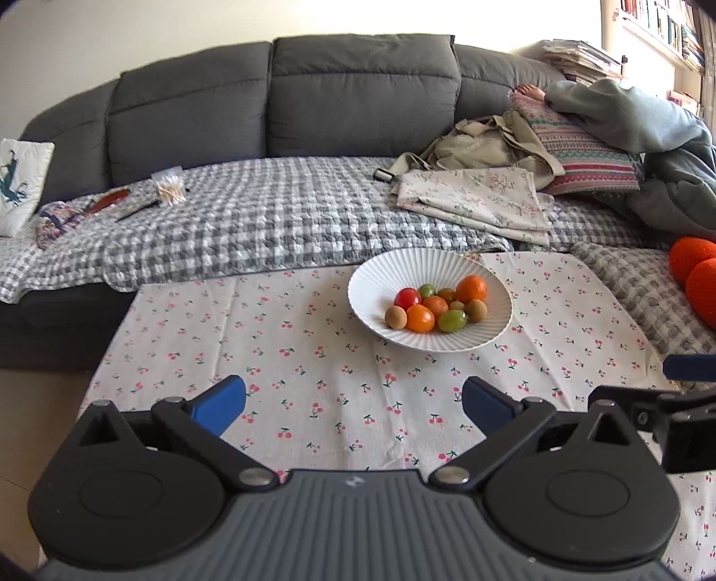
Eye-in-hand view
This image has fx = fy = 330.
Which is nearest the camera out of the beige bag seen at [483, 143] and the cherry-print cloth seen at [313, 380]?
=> The cherry-print cloth.
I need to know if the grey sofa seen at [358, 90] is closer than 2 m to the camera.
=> Yes.
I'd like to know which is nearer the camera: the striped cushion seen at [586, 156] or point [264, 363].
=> Point [264, 363].
